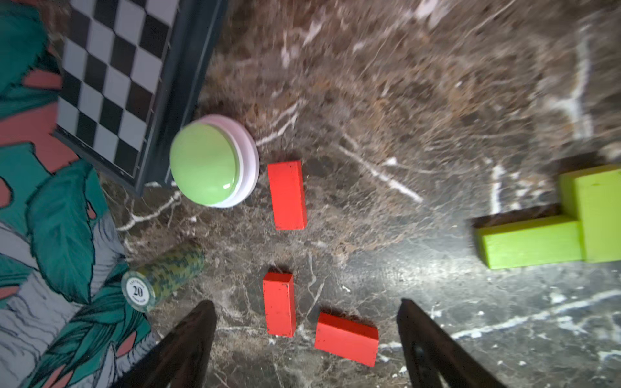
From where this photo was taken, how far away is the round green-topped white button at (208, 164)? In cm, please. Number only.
19.6
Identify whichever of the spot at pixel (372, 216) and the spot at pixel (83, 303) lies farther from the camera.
spot at pixel (83, 303)
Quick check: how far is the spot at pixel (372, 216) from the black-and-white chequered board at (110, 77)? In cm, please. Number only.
27.2
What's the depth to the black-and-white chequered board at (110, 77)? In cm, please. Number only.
20.2
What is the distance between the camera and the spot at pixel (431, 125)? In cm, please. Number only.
17.6
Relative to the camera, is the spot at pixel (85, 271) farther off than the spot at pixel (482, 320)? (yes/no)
yes
